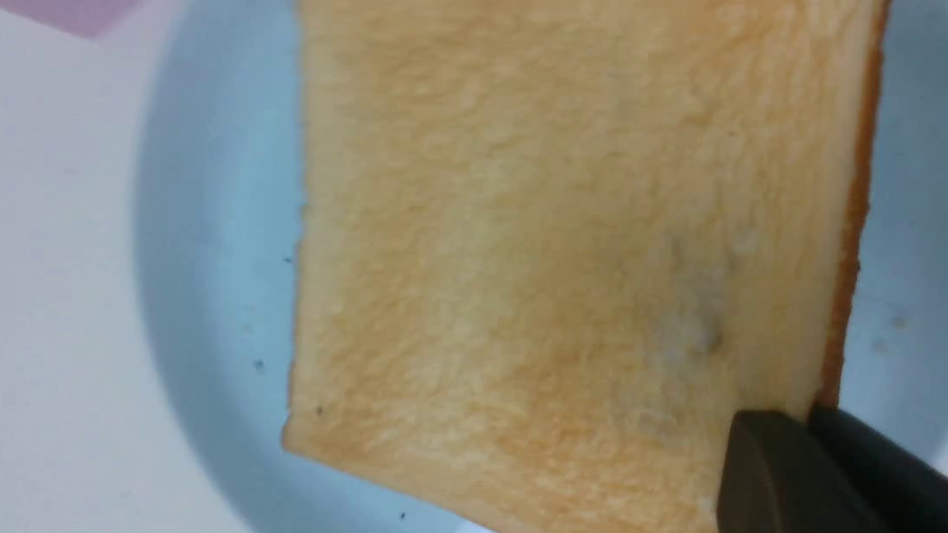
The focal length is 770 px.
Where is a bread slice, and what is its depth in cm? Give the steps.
Location: (570, 243)
Opposite edges: (299, 256), (855, 270)
Apparent size = √((855 − 299)² + (270 − 256)²) = 556 px
Actual size ≈ 10.3 cm
Distance from the camera = focal length × actual size / apparent size = 770 × 10.3 / 556 = 14.3 cm
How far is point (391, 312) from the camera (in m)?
0.154
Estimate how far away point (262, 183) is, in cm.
19.2
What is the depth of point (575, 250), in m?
0.143
